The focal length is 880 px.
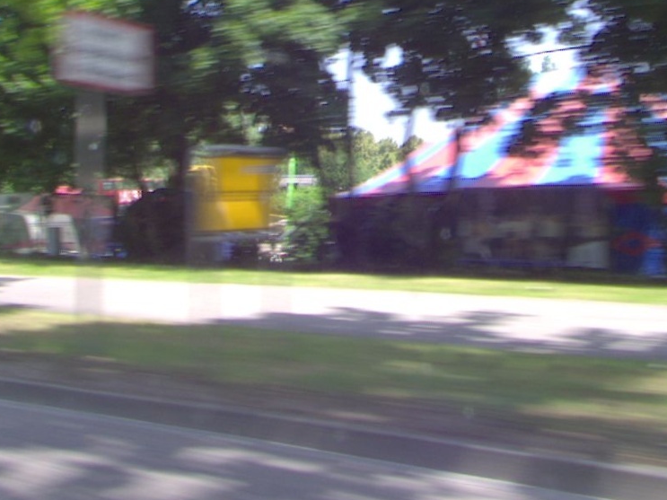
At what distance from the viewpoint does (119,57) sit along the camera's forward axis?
774 cm

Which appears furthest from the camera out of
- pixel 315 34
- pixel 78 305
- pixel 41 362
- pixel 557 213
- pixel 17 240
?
pixel 17 240

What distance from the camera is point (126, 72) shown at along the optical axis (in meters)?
7.79

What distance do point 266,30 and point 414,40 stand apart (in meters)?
2.68

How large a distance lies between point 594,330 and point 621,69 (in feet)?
25.9

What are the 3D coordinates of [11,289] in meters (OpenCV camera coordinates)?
(-4.87, 0.57, 13.50)

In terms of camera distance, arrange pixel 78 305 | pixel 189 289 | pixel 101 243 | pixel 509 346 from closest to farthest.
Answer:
pixel 509 346, pixel 78 305, pixel 189 289, pixel 101 243

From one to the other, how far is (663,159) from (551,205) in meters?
5.02

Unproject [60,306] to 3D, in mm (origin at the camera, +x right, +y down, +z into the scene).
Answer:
(-3509, 689, 11481)

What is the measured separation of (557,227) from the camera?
19065 millimetres

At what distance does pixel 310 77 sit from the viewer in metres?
16.3

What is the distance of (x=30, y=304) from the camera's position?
1166cm

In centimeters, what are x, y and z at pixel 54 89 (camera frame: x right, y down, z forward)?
(-658, -365, 2079)

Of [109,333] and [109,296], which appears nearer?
[109,333]

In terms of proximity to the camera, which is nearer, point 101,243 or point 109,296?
point 109,296

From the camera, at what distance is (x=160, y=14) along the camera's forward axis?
55.7ft

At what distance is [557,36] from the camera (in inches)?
931

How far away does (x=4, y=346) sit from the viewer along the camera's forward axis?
846 centimetres

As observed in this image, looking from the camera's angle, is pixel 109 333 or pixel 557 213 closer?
pixel 109 333

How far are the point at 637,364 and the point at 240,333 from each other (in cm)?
388

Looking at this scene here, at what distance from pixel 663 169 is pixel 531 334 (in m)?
6.90

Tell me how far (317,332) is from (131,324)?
2.23 meters

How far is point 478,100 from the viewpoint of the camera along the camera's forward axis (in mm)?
16208
